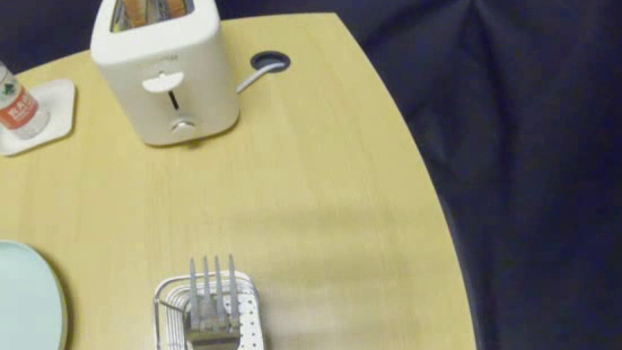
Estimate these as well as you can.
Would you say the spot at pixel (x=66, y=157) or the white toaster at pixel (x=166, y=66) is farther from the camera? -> The spot at pixel (x=66, y=157)
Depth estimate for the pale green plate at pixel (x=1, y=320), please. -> 26.4cm
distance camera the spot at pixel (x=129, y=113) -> 35.2cm
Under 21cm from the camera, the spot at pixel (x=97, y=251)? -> No
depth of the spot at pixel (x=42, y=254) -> 32.4cm
